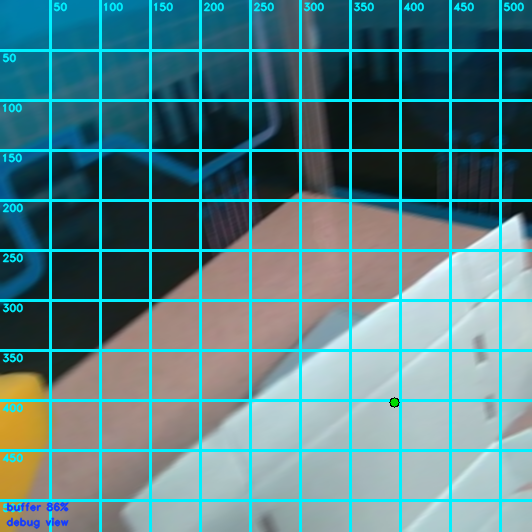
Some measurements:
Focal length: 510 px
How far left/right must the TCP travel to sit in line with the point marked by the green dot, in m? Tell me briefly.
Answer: Around 0.047 m right.
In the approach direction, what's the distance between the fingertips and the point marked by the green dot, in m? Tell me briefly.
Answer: Looks like 0.111 m.
